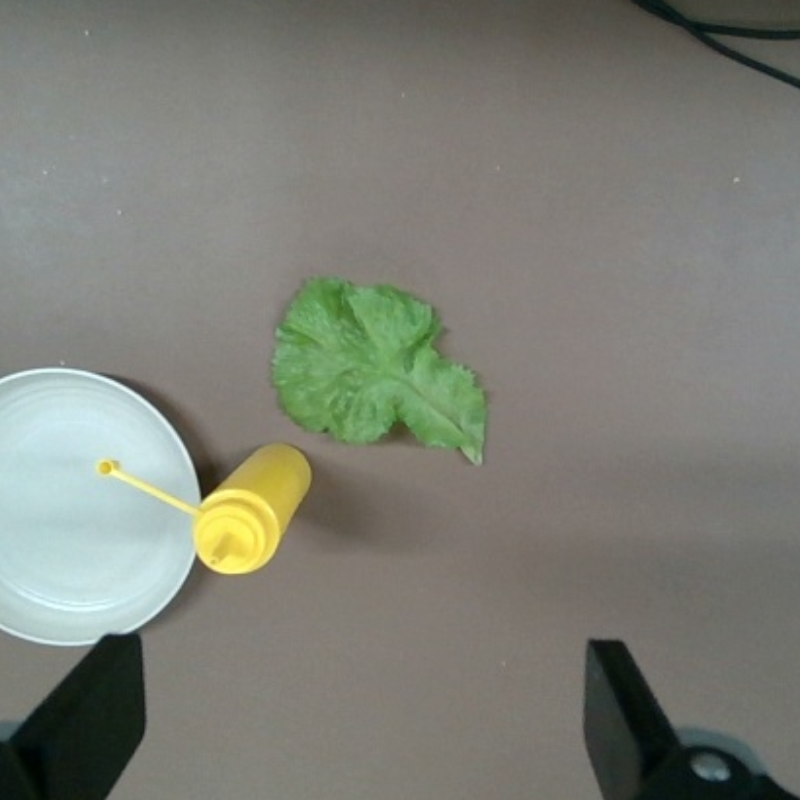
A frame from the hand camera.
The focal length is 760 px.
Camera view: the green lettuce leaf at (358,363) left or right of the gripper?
left
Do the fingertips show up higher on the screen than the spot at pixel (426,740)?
yes
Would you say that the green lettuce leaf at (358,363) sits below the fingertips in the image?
no
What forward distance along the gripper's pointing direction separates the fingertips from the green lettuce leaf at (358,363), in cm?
37.6 cm
